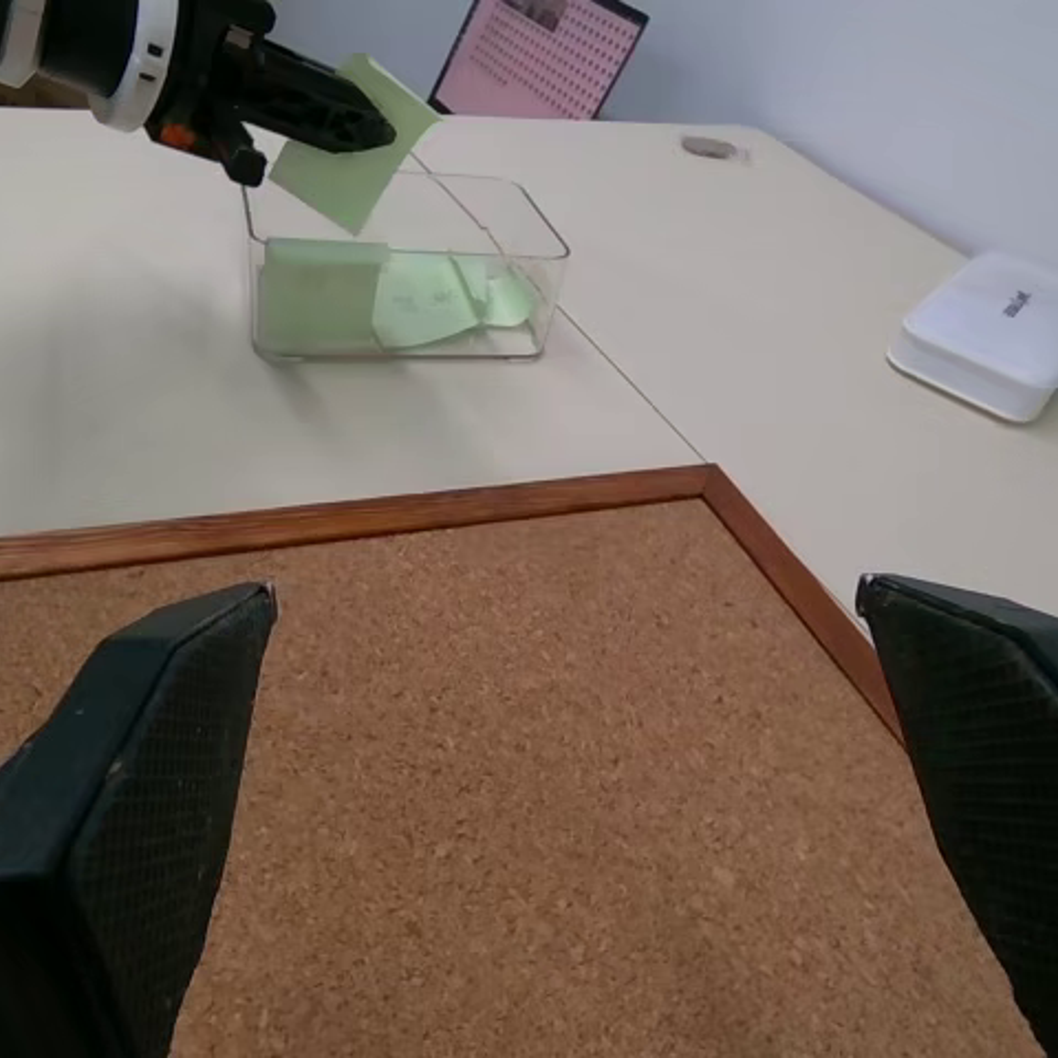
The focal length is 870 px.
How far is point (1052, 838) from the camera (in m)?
0.068
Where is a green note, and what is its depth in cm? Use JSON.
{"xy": [314, 285], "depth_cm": 37.3}
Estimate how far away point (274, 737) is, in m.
0.231
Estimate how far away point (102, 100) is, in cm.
30.4
